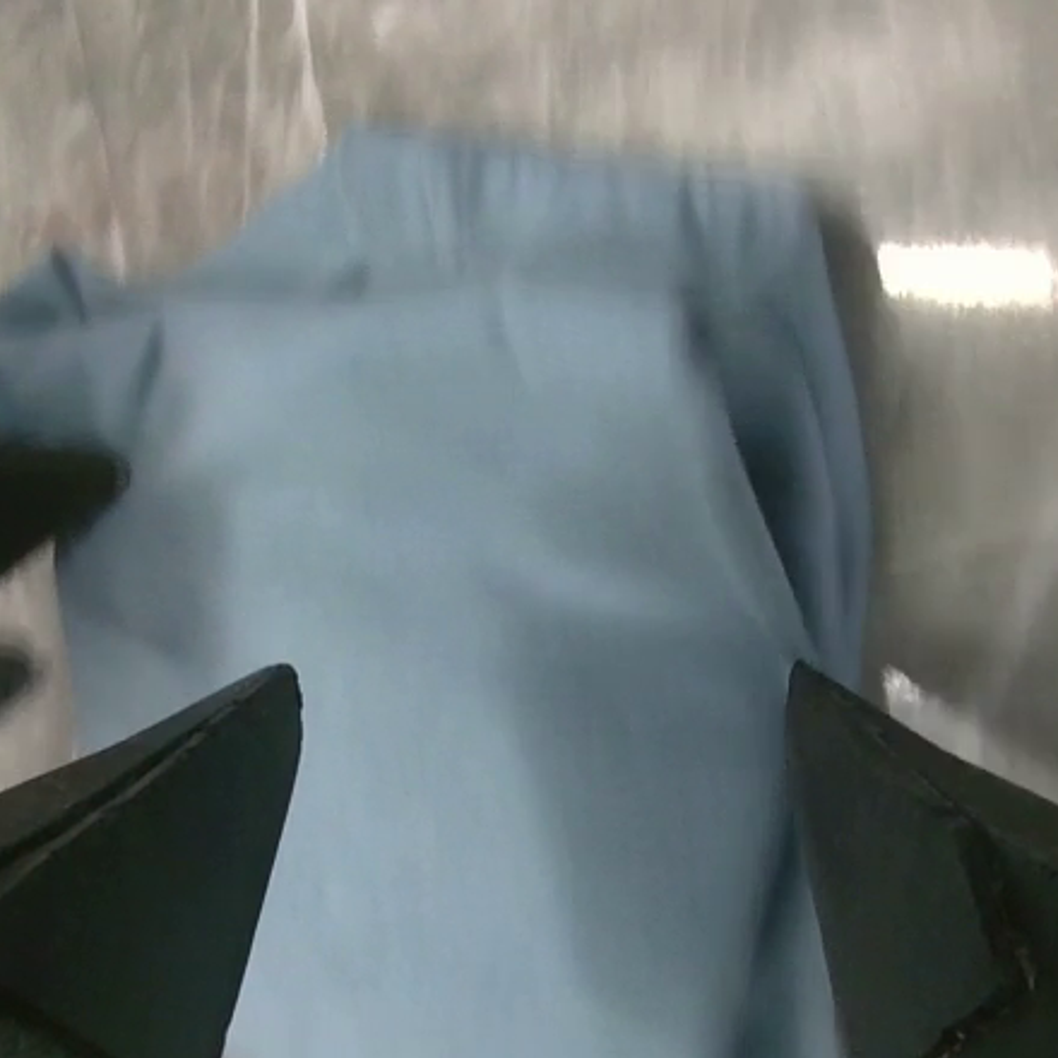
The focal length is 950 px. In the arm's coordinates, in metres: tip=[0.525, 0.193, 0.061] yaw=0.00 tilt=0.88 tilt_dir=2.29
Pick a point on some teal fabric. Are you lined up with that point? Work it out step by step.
Teal fabric: pixel (491, 443)
Going straight down, the gripper lands at: (623, 652)
Gap right in the picture ≈ -0.030 m
Gap up in the picture ≈ 0.034 m
Picture right, in the arm's axes = (cos(yaw), sin(yaw)) = (cos(0.00), sin(0.00)) = (1.000, 0.000)
Picture up, in the arm's axes = (-sin(yaw), cos(yaw)) = (0.000, 1.000)
Move = gap right × picture right + gap up × picture up = -0.030 × (1.000, 0.000) + 0.034 × (0.000, 1.000) = (-0.030, 0.034) m
New position = tip + move = (0.525, 0.193) + (-0.030, 0.034) = (0.495, 0.227) m
Distance to move = √((-0.030)² + 0.034²) = 0.045 m
Lined up (within 0.02 m)? 0.045 ≥ 0.02, so no
